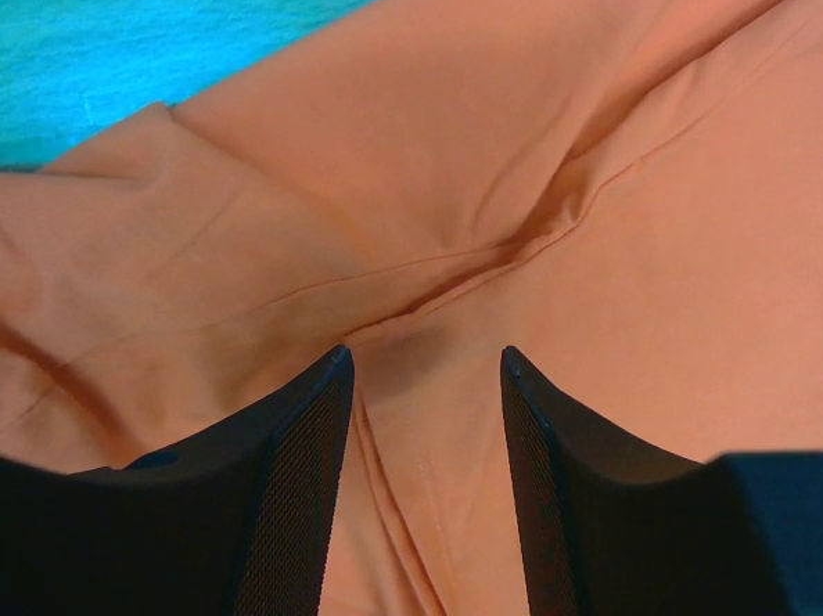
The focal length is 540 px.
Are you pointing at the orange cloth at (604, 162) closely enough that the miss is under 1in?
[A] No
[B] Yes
A
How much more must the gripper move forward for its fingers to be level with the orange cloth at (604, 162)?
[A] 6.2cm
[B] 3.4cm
A
